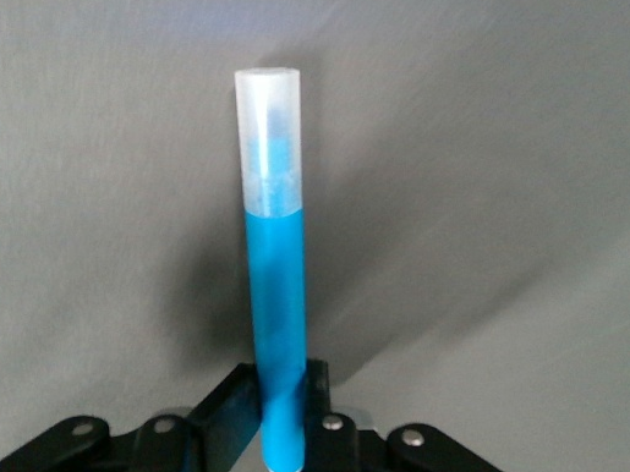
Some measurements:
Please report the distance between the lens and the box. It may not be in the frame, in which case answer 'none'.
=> none
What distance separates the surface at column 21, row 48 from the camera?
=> 107 millimetres
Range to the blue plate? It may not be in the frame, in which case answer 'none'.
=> none
